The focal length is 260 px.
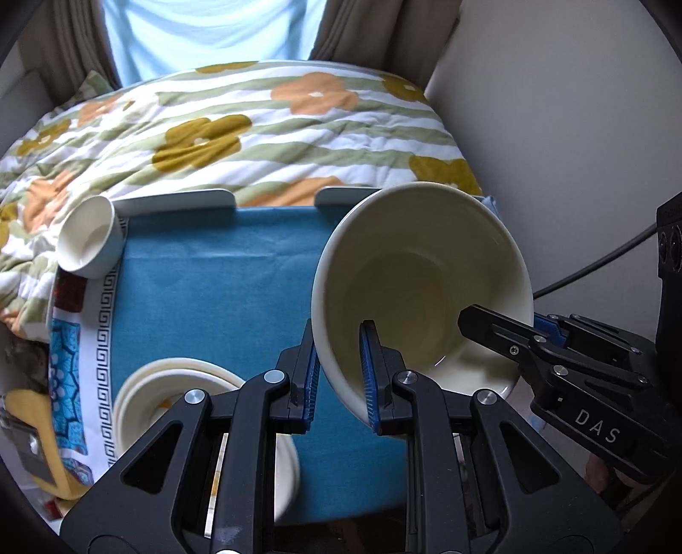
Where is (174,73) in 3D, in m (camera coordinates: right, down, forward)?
(-0.661, -0.747, 0.683)

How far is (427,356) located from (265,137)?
0.655 m

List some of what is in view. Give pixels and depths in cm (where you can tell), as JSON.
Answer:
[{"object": "large cream bowl", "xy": [421, 290], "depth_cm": 14.4}, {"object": "small white cup-like bowl", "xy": [87, 238]}, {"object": "blue cloth", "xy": [222, 298], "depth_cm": 26.2}]

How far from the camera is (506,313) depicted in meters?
0.118

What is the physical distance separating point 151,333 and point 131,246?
12.0 cm

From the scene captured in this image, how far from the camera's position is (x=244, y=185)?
1.736 ft

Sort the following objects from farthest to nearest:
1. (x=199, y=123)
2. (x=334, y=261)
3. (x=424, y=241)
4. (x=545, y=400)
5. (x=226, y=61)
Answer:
(x=226, y=61), (x=199, y=123), (x=424, y=241), (x=334, y=261), (x=545, y=400)

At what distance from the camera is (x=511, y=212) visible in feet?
2.291

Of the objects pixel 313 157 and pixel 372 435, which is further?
pixel 313 157

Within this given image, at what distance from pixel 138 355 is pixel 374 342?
27.0cm

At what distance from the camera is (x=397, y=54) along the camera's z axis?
3.063 ft

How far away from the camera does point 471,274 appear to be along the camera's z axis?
0.134 meters

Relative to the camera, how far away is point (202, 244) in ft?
0.920

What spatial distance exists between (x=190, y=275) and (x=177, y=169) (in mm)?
429

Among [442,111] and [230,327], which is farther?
[442,111]

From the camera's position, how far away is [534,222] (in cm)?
61.1

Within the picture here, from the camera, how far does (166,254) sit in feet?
0.871

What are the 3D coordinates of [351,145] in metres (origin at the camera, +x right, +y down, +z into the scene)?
(0.028, -0.321, 0.675)
